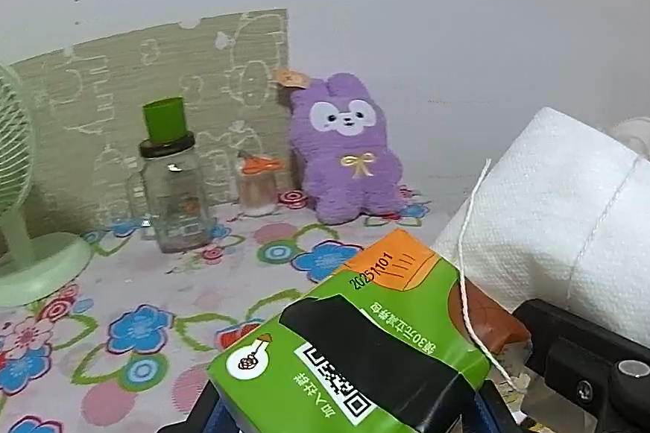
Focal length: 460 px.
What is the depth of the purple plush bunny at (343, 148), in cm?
62.6
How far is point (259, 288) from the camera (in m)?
0.477
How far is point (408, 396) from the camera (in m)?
0.102
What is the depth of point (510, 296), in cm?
11.9
